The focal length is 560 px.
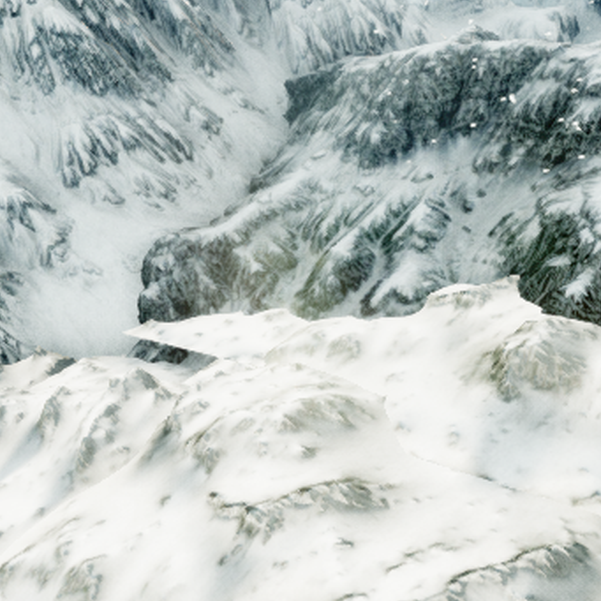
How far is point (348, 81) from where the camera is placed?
16.1m

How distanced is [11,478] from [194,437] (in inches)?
134

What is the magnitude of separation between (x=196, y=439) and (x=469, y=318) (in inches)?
179

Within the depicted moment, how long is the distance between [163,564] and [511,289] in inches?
253

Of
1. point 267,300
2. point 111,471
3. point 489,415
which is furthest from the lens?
point 267,300

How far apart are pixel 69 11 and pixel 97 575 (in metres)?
14.6

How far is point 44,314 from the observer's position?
44.9ft

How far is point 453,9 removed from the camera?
21923 millimetres

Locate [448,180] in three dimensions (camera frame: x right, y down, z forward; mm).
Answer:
(3055, -2382, 11613)

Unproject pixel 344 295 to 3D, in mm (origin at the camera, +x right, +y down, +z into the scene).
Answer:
(886, -52, 10929)

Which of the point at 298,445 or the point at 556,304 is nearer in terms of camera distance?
the point at 298,445

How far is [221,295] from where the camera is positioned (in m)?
12.6

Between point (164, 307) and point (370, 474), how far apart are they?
25.1ft

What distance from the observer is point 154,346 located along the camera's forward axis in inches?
497

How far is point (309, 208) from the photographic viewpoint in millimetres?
13304

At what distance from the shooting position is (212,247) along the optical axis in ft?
43.8

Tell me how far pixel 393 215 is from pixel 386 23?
10877mm

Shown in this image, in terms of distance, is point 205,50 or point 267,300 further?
point 205,50

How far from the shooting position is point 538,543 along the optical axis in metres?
5.00

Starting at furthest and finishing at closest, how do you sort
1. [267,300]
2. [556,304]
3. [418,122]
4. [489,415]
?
1. [418,122]
2. [267,300]
3. [556,304]
4. [489,415]

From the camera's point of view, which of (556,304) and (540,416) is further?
(556,304)

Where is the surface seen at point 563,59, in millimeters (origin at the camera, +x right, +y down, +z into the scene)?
(5309, -4780, 11496)

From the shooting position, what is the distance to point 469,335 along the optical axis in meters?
8.42
